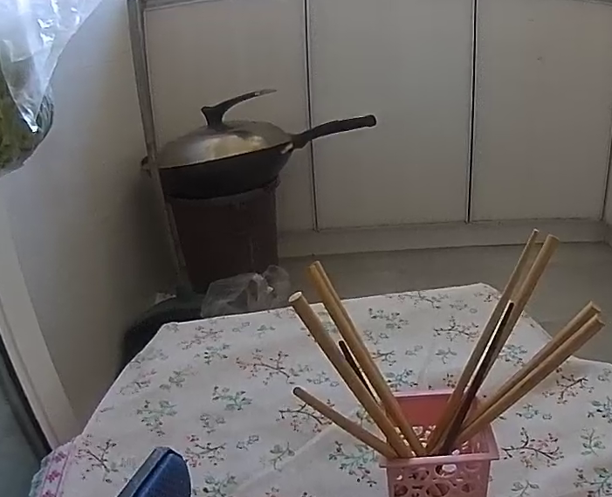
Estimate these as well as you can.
- What distance separates the point at [586, 475] from the camera?
- 38.2 cm.
- Depth estimate for the point at [196, 281], please.
- 121.9 cm.
- I'd like to know how much farther the point at [490, 115] is than the point at [307, 493] from where the camera is.
- 84.8 cm.
- Which is the more distant of the point at [463, 37] and the point at [487, 475]?
- The point at [463, 37].
- distance from camera to the point at [230, 233]?
- 112.1 cm.
- how far away is the point at [307, 493] from the point at [463, 37]
- 111.6 cm.
- need distance the point at [196, 281] to the point at [586, 475]
- 97.5 cm.
